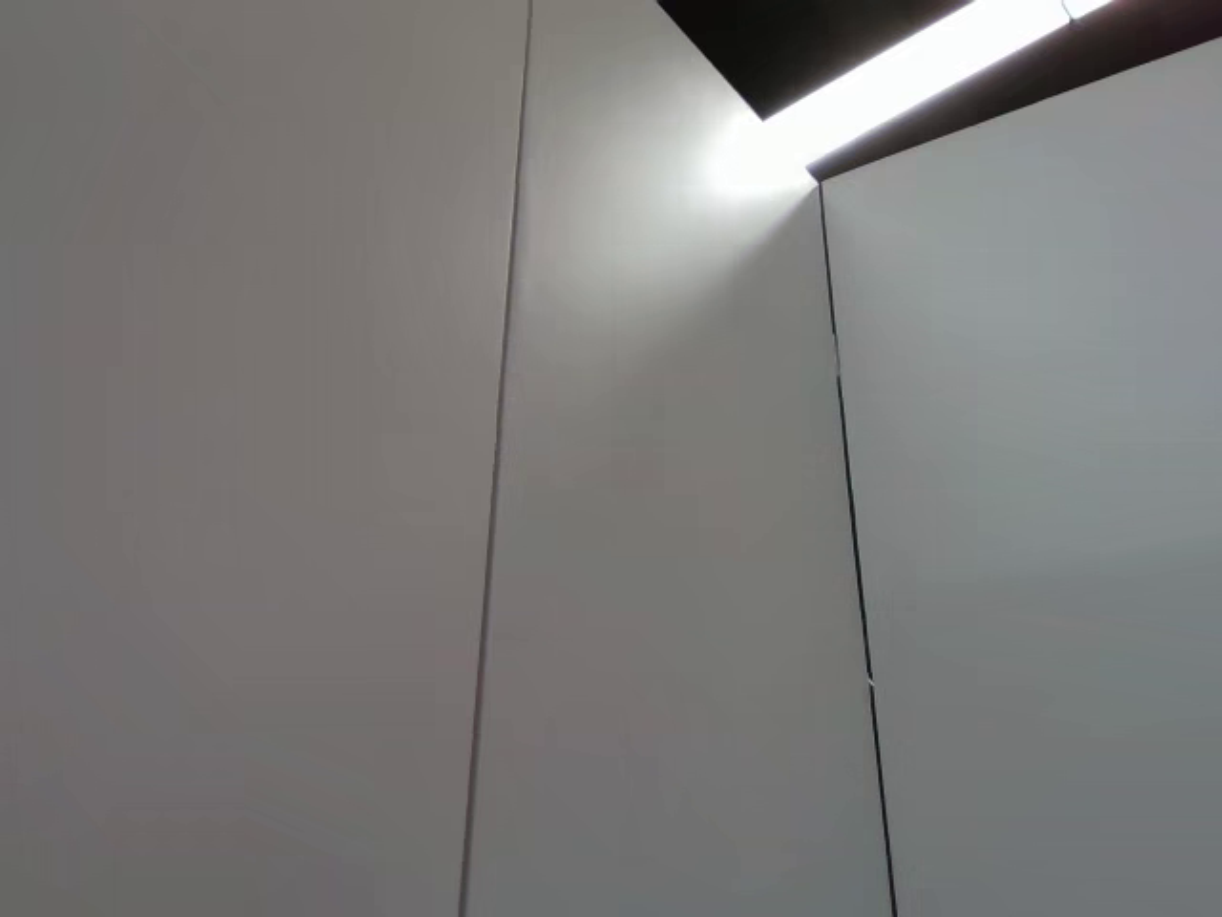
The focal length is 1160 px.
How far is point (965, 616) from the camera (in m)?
0.911
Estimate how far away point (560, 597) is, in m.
0.619
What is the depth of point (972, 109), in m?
2.710
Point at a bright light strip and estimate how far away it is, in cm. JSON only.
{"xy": [940, 65], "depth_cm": 268.3}
